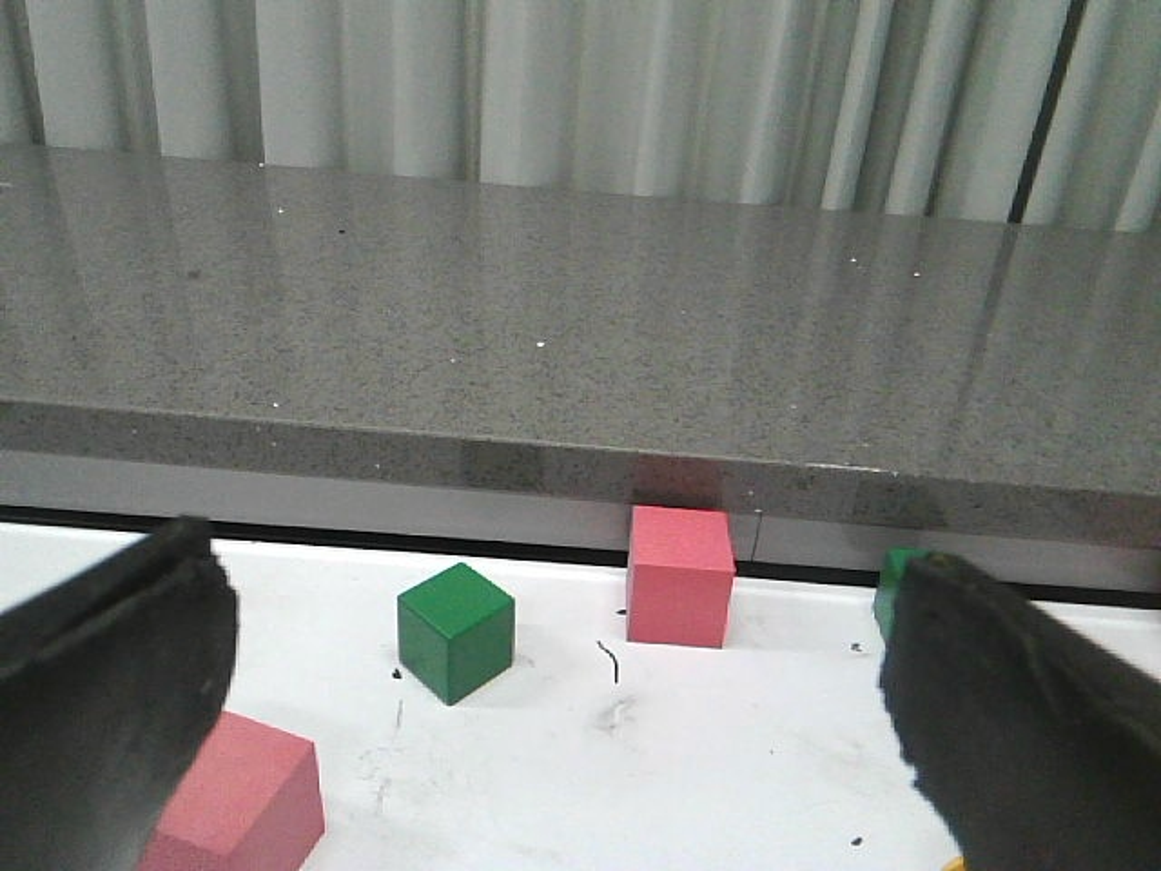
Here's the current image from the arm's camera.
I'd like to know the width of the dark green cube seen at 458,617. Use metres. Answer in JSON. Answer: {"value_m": 0.071}
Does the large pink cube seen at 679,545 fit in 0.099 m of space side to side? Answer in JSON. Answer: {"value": true}
